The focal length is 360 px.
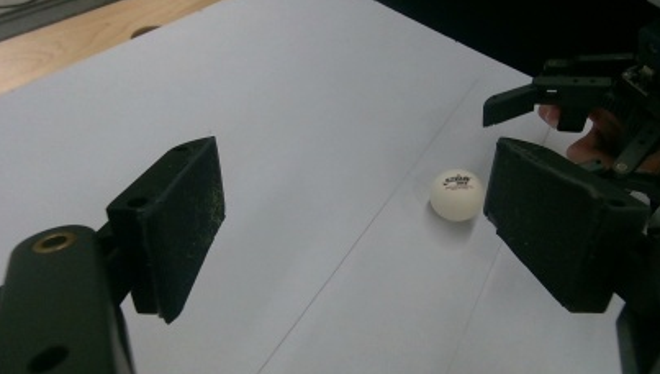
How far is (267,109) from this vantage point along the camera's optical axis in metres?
0.327

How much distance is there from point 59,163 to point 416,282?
0.877ft

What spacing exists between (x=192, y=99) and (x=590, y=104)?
31.9 cm

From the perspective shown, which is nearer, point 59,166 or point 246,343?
point 246,343

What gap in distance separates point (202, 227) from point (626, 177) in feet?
0.819

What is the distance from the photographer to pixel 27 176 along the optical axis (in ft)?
0.789

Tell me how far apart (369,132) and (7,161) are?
0.278 m

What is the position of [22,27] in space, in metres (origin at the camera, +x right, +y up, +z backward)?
(-1.154, 0.599, -1.328)

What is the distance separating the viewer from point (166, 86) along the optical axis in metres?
0.321

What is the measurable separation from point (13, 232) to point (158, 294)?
8.49 inches

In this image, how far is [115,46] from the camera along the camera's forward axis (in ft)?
1.120

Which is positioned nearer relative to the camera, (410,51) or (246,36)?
(246,36)

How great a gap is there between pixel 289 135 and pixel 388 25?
24.0cm

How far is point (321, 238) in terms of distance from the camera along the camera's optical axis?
0.834ft

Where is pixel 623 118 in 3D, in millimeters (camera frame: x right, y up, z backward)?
(204, 47, -245)

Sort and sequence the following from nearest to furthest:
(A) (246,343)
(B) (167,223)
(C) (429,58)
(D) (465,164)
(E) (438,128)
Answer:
(B) (167,223)
(A) (246,343)
(D) (465,164)
(E) (438,128)
(C) (429,58)

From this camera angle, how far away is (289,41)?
0.400 meters

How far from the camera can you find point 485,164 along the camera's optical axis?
13.12 inches

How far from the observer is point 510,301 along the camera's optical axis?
0.250m

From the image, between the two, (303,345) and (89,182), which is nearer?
(303,345)

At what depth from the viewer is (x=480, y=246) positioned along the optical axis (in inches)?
10.81

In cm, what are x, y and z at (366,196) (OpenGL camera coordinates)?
(2.9, -0.7, -28.6)

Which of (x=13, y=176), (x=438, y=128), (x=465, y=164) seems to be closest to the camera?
(x=13, y=176)
